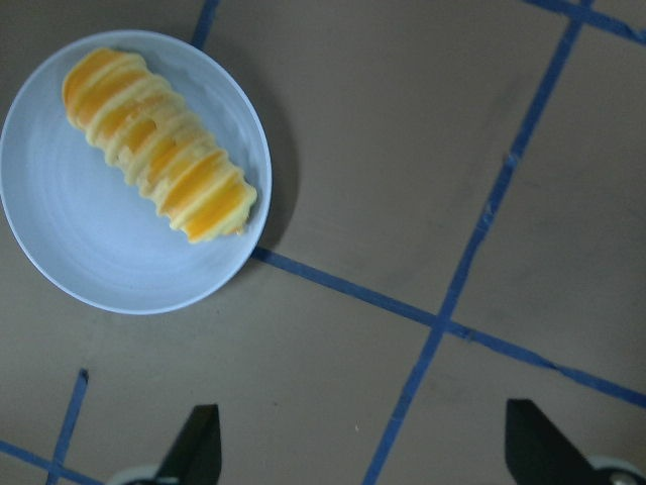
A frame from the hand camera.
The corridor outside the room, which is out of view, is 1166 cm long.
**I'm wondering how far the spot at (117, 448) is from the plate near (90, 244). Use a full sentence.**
Going straight from the plate near (90, 244) to the spot at (117, 448) covers 17.1 cm.

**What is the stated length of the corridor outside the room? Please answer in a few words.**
1166 cm

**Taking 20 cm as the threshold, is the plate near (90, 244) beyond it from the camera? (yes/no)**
Yes

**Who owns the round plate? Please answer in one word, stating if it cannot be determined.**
Unknown

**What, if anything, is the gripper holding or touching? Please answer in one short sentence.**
The gripper is not holding or touching anything.

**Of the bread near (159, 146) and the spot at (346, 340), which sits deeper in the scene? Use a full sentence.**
Comparing the spot at (346, 340) and the bread near (159, 146), the more distant object is the spot at (346, 340).

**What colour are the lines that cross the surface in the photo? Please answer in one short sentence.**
The lines are blue.

